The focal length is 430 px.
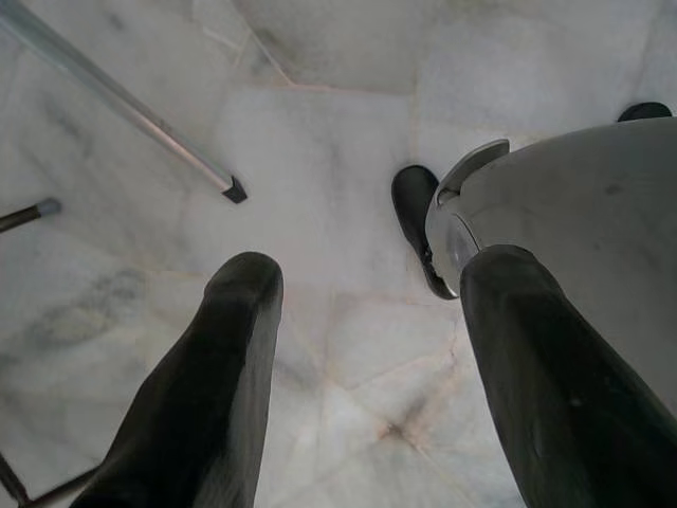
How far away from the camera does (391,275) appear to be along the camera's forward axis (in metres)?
0.603

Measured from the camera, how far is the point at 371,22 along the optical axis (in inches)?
21.21

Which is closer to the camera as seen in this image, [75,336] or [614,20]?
[614,20]

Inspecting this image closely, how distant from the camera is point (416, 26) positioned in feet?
1.751

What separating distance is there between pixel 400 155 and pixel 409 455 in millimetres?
455

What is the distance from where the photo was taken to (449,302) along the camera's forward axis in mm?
602

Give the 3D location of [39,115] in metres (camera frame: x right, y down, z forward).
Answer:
(-0.437, -0.207, 0.612)

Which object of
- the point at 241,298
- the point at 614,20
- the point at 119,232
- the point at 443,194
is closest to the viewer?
the point at 241,298

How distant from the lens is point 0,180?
0.643 metres

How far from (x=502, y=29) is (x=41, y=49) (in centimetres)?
49.9

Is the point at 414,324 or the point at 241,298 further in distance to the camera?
the point at 414,324

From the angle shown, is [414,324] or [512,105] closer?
[512,105]

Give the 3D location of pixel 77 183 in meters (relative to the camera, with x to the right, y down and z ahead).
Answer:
(-0.390, -0.110, 0.627)

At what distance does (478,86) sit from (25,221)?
2.135 ft

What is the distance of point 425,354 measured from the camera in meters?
0.620

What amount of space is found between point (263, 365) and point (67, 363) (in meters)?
0.775

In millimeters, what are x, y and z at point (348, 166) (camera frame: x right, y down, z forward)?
(13, -124, 580)

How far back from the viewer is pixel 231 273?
0.089 metres

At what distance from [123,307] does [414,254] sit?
0.457 meters

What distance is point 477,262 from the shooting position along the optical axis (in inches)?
3.75

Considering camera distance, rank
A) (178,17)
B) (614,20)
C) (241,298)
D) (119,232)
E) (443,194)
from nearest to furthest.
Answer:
(241,298) < (443,194) < (614,20) < (178,17) < (119,232)

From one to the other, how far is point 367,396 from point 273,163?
0.372m

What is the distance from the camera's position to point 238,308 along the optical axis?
0.247ft
